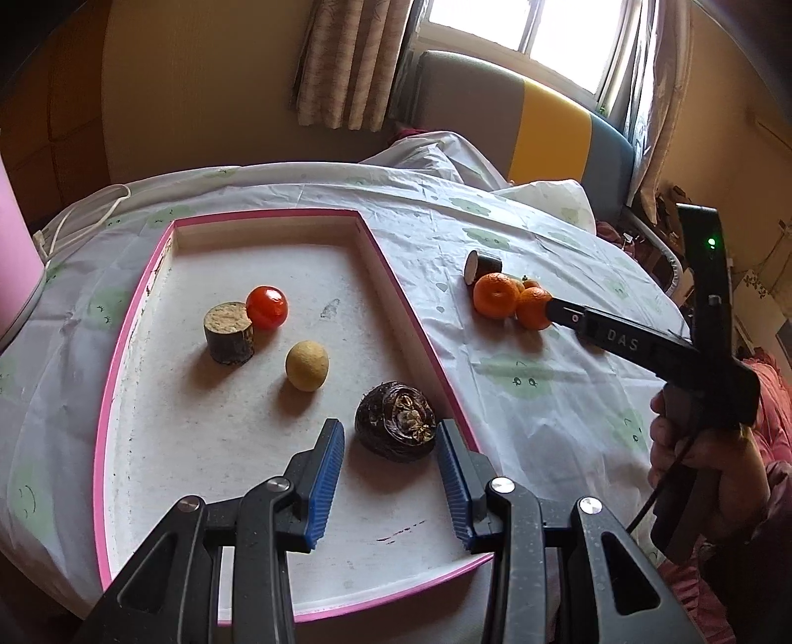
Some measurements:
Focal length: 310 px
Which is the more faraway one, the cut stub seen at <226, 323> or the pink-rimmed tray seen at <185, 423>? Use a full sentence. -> When the cut stub seen at <226, 323> and the pink-rimmed tray seen at <185, 423> are compared by camera distance, the farther is the cut stub.
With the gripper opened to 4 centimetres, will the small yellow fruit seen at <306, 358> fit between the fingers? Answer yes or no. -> Yes.
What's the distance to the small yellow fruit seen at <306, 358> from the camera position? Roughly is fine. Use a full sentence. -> Looking through the camera, the small yellow fruit seen at <306, 358> is about 16 centimetres away.
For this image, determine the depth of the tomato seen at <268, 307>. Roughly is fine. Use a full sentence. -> From where the picture was taken, the tomato seen at <268, 307> is about 18 centimetres away.
